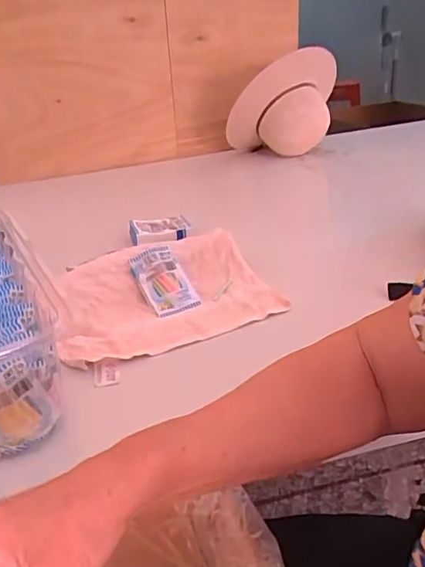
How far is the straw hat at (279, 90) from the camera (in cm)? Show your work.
Endpoints: (226, 120), (330, 120)
True span ≈ 27.5 cm
Span in pixels = 330 - 226 = 104 px
Focal length ≈ 510 px
Distance = focal length × true span / span in pixels = 510 × 27.5 / 104 = 134.9 cm
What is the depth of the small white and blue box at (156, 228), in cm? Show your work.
Endpoints: (129, 232), (190, 227)
True span ≈ 11.4 cm
Span in pixels = √((190 - 129)² + (232 - 227)²) = 61 px
Distance = focal length × true span / span in pixels = 510 × 11.4 / 61 = 95.3 cm
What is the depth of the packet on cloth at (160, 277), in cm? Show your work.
Endpoints: (144, 250), (180, 312)
True span ≈ 10.1 cm
Span in pixels = √((180 - 144)² + (312 - 250)²) = 72 px
Distance = focal length × true span / span in pixels = 510 × 10.1 / 72 = 71.5 cm
